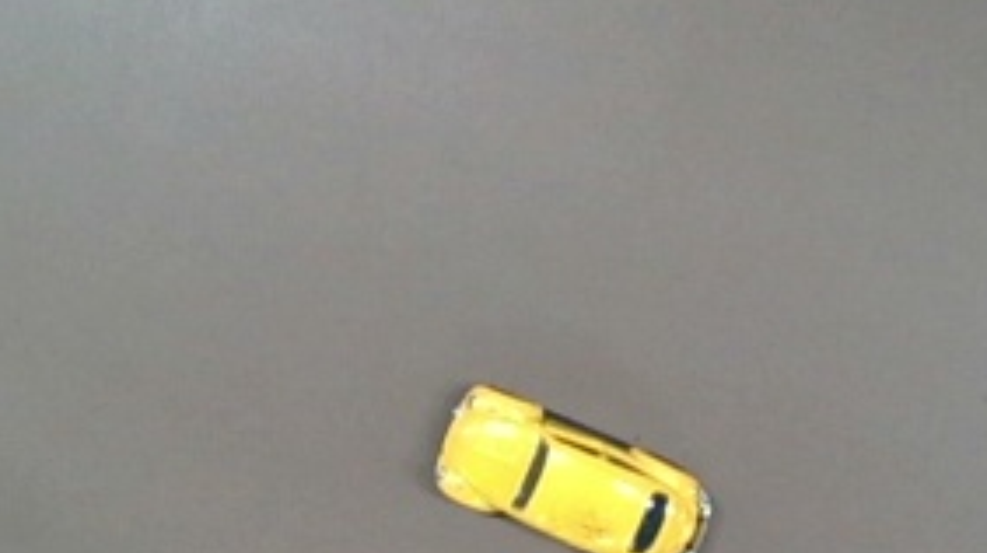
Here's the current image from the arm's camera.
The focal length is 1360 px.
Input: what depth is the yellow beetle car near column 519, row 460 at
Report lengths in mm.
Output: Depth: 524 mm.
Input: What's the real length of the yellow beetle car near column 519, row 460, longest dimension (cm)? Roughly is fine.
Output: Looks like 11 cm.
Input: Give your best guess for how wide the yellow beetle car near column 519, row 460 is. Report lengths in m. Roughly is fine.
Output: About 0.05 m across.
